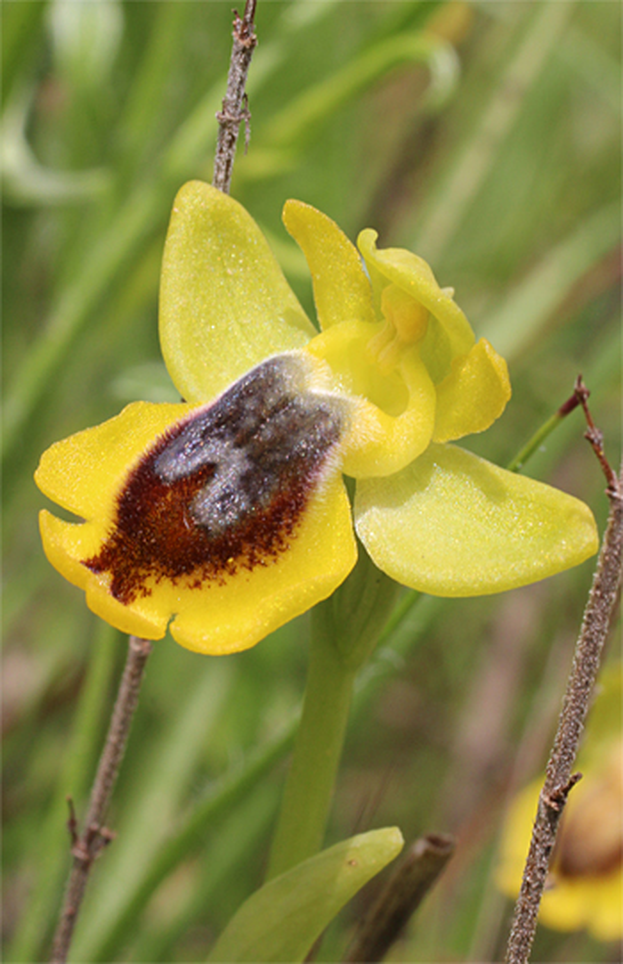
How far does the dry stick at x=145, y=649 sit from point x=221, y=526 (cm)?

~1.0 cm.

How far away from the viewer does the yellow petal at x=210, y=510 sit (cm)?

~7.1 cm.

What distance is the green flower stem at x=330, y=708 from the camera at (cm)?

~7.6 cm.

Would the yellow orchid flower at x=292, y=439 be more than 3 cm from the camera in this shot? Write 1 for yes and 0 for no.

1

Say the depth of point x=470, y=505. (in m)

~0.072 m.

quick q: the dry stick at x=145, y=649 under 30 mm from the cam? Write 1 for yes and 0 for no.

0

